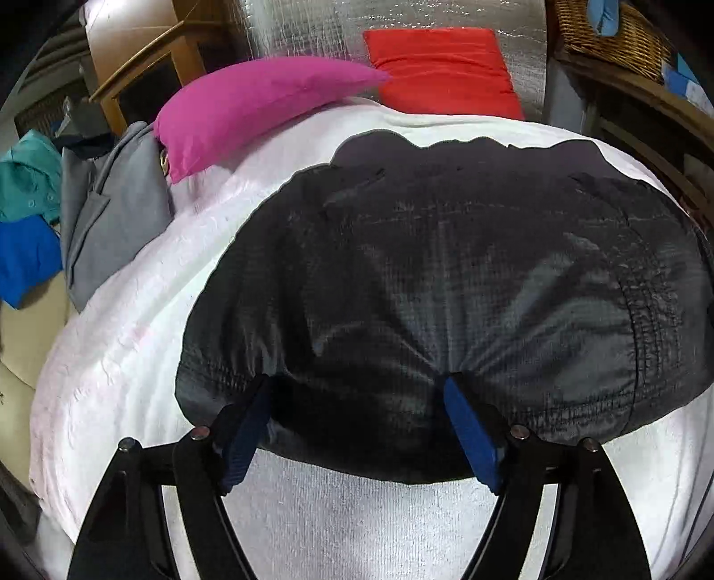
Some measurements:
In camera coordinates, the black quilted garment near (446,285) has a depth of 4.8 inches.
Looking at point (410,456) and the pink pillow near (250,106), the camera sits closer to point (410,456).
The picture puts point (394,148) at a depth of 10.1 inches.
